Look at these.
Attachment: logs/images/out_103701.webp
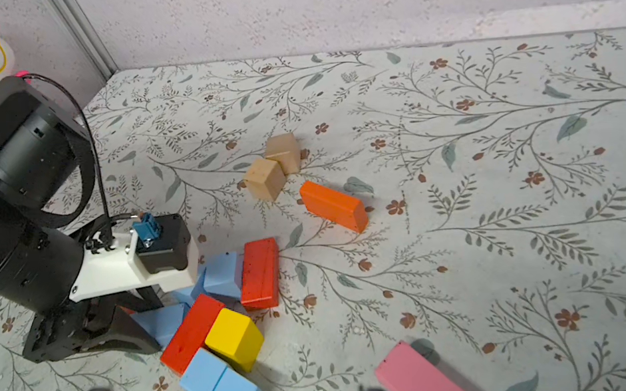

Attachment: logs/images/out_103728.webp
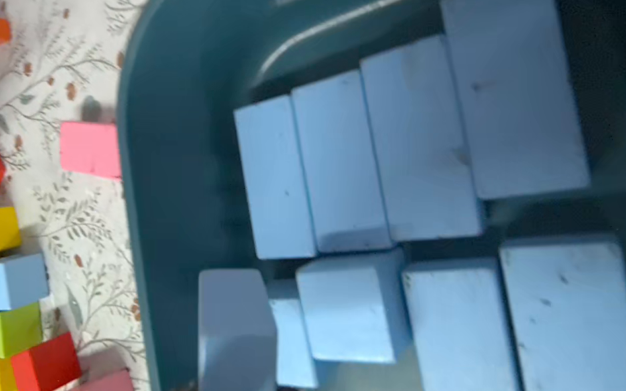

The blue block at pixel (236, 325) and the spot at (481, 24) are 4.3 inches apart.
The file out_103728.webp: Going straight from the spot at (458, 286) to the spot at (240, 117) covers 3.9 inches.
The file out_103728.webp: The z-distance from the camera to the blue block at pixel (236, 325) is 3.5 inches.
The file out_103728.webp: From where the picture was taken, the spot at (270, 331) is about 3.5 inches away.
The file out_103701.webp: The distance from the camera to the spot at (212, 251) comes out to 17.6 inches.
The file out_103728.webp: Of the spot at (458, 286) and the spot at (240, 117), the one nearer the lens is the spot at (458, 286).
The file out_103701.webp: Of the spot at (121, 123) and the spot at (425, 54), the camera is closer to the spot at (425, 54).
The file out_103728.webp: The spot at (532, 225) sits 6.2 inches from the camera.
